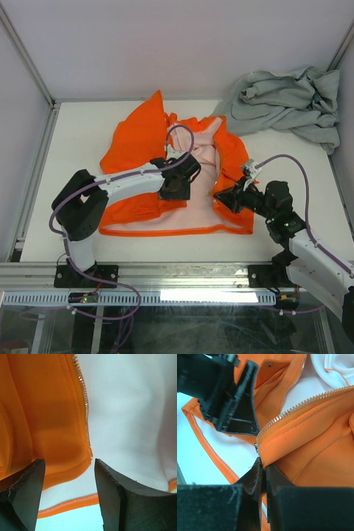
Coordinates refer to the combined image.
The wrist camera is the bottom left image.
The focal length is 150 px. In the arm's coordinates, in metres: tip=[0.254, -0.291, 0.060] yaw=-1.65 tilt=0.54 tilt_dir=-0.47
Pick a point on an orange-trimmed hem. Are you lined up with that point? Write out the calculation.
Orange-trimmed hem: at (69, 504)
Spot straight below the gripper: (66, 455)
Offset right in the picture ≈ 0.010 m
Offset up in the picture ≈ -0.100 m
Picture right, in the arm's axes = (cos(yaw), sin(yaw)) = (cos(-1.65), sin(-1.65)) = (-0.079, -0.997)
Picture up, in the arm's axes = (-sin(yaw), cos(yaw)) = (0.997, -0.079)
Move = offset right × picture right + offset up × picture up = 0.010 × (-0.079, -0.997) + (-0.100) × (0.997, -0.079) = (-0.100, -0.002) m
Goal = tip + move = (0.254, -0.291) + (-0.100, -0.002) = (0.154, -0.293) m
Length of the move = √((-0.100)² + (-0.002)²) = 0.100 m
Lined up (within 0.02 m)? 0.100 ≥ 0.02, so no
